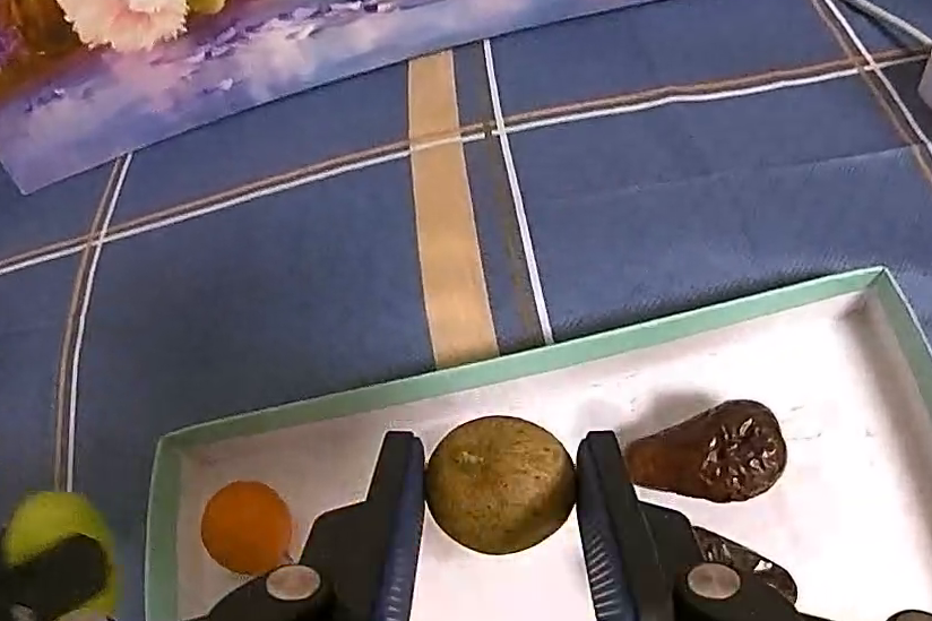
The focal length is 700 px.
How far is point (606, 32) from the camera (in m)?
0.36
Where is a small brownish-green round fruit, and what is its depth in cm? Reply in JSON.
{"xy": [498, 479], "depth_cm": 11.1}
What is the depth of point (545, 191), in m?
0.30
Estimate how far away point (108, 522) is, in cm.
26.3
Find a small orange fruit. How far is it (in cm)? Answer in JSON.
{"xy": [247, 531], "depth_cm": 22.4}
